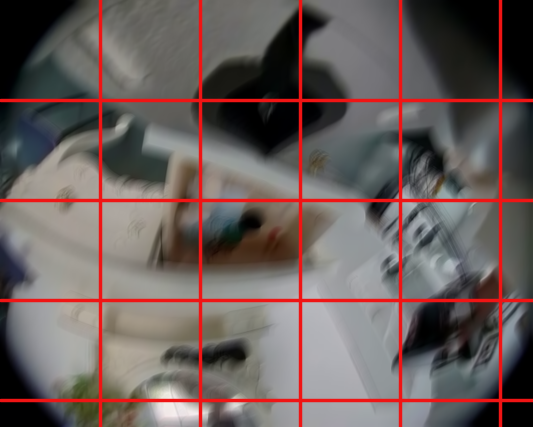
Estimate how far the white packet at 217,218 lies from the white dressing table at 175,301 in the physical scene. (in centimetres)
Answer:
about 17.8 cm
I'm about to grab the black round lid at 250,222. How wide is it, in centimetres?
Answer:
about 5.0 cm
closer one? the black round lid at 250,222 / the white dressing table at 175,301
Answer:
the white dressing table
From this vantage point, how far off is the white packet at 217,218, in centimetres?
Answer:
about 24.7 cm
